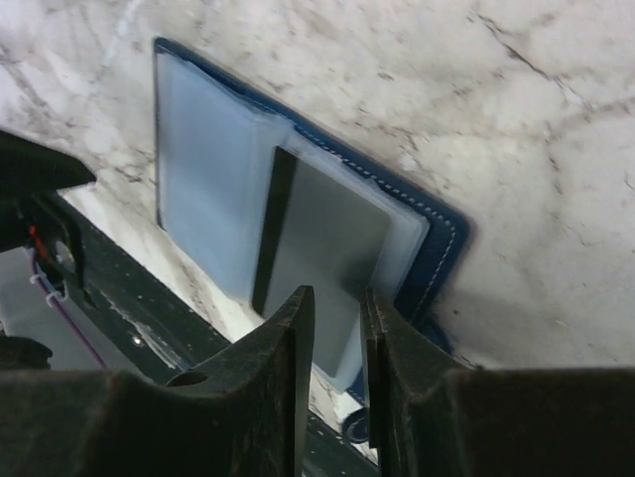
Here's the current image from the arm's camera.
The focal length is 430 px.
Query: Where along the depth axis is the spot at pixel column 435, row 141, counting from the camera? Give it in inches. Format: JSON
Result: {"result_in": 5.0}
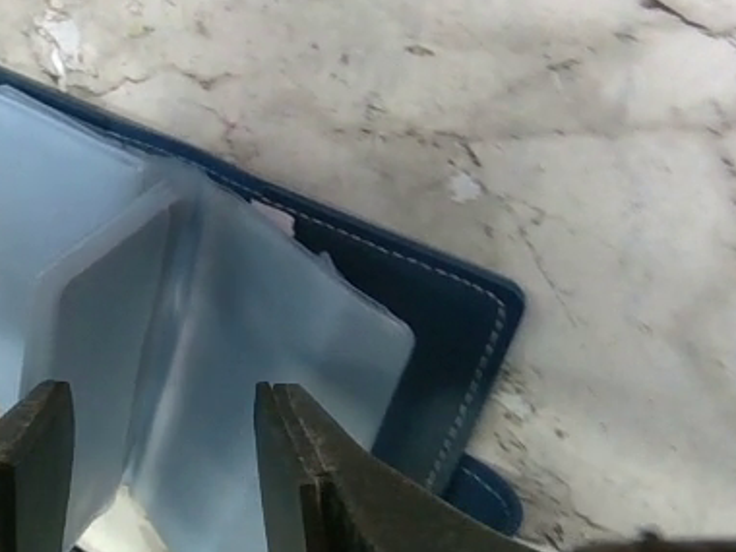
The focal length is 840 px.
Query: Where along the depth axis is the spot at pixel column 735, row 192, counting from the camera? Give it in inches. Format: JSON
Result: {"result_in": 5.9}
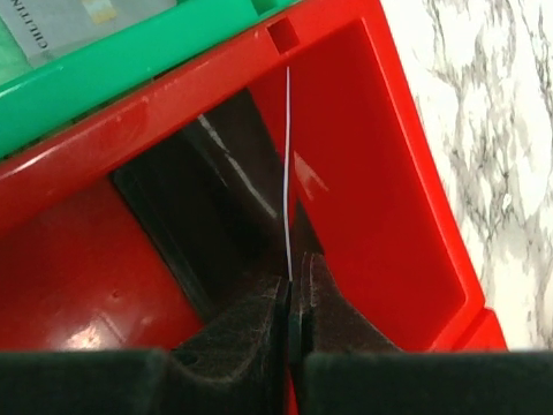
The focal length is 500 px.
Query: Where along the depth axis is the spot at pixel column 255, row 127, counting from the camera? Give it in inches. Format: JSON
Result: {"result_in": 7.6}
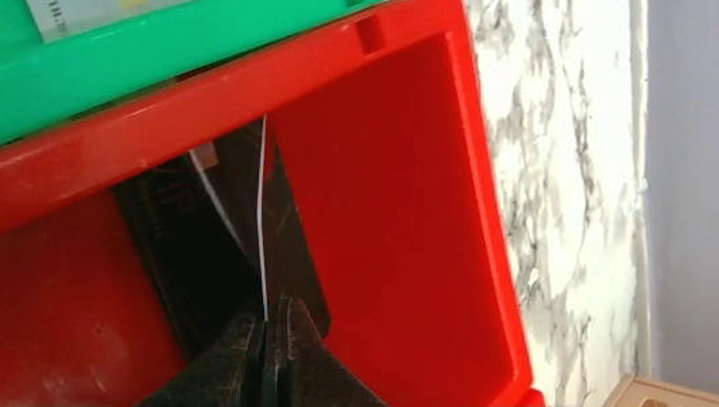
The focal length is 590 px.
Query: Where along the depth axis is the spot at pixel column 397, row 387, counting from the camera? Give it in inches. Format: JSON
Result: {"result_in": 7.4}
